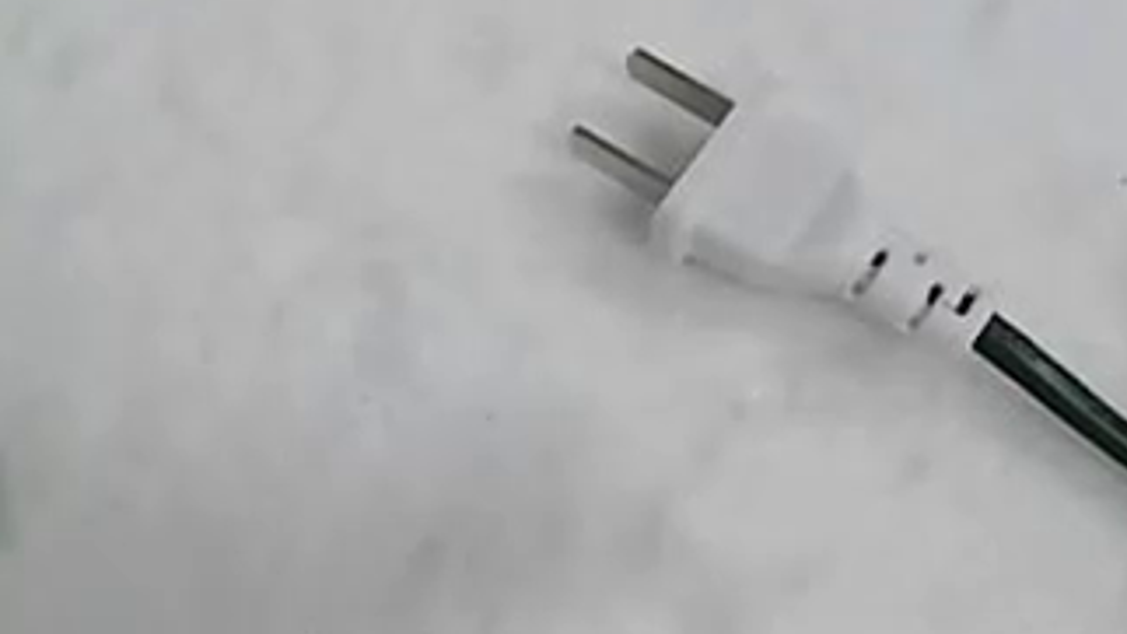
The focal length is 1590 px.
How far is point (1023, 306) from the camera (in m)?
0.170
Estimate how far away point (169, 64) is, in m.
0.179
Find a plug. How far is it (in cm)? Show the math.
Pixel: (761, 208)
Opposite edges: (753, 286), (822, 129)
Span in pixels = √((822 − 753)² + (286 − 129)²) = 171 px
Physical span ≈ 1.8 cm
Depth = focal length × physical span / span in pixels = 1590 × 1.8 / 171 = 16.7 cm
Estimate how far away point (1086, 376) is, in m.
0.168
